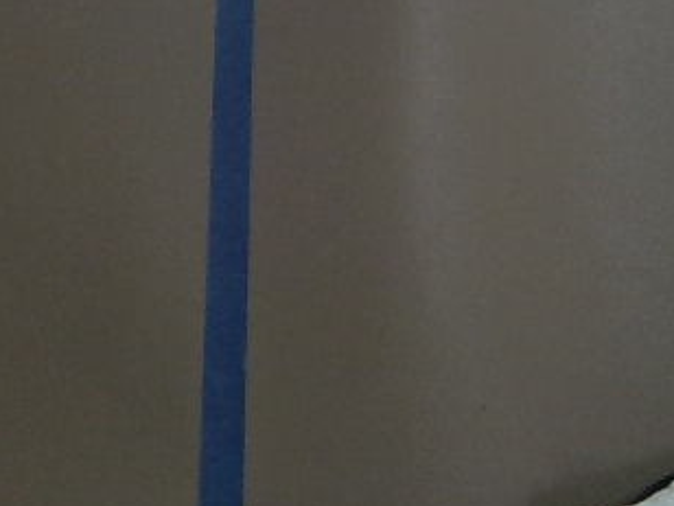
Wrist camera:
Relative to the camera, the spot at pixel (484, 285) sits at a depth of 265 millimeters.
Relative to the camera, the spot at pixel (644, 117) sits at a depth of 295 millimeters.
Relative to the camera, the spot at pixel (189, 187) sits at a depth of 249 millimeters.
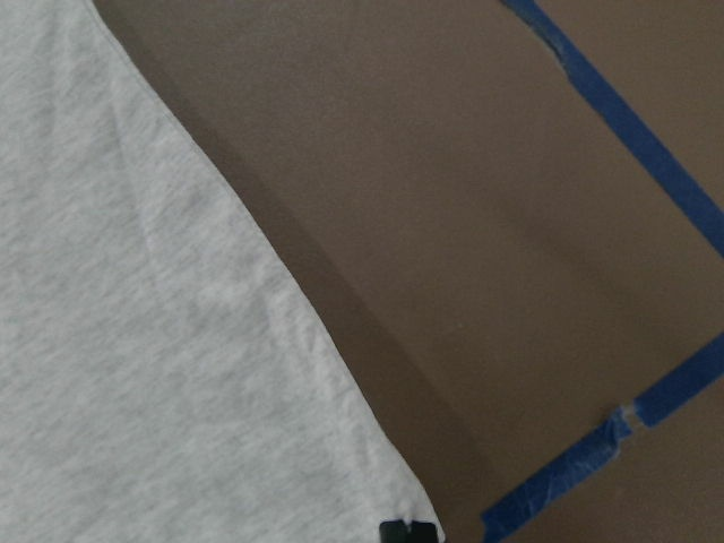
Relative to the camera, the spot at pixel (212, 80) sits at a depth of 195 millimeters.
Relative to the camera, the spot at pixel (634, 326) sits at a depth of 169 millimeters.
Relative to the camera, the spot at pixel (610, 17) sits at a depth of 186 millimeters.
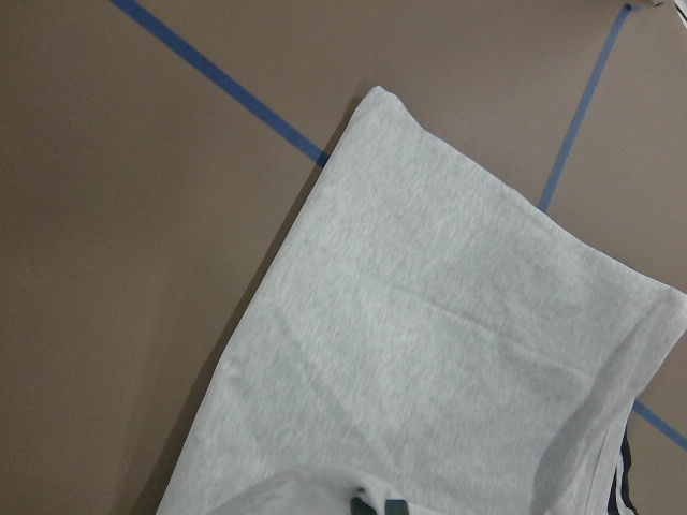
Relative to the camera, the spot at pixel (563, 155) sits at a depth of 436 millimeters.
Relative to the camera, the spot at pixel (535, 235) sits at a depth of 401 millimeters.
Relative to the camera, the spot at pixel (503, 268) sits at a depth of 387 millimeters.
